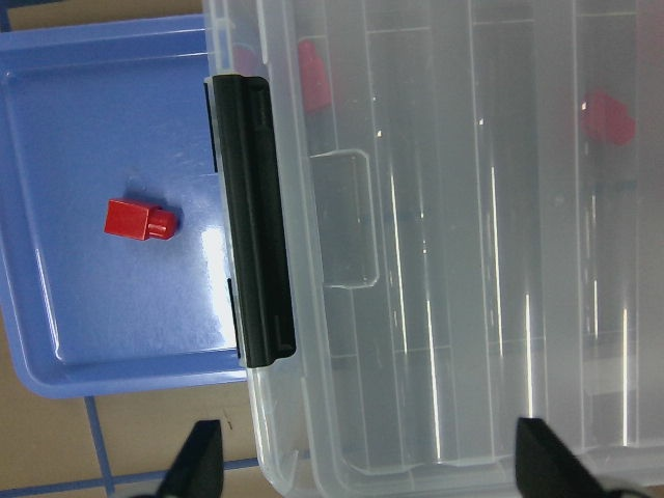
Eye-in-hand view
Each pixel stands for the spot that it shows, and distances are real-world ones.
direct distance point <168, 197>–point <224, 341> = 15 centimetres
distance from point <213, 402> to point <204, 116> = 28 centimetres
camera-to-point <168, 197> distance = 46 centimetres
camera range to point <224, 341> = 48 centimetres
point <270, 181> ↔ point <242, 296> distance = 7 centimetres
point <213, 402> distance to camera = 49 centimetres
